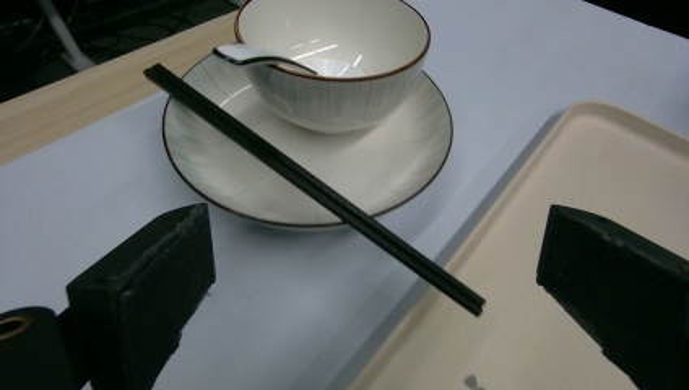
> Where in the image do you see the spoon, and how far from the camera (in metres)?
(255, 54), 0.160 m
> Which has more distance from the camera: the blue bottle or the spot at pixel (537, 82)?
I can't spot any blue bottle.
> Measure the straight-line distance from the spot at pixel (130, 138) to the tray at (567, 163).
It comes to 0.308 m.
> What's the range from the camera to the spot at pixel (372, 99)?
The spot at pixel (372, 99) sits about 0.189 m away.
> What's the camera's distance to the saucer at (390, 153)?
The saucer at (390, 153) sits about 0.237 m away.
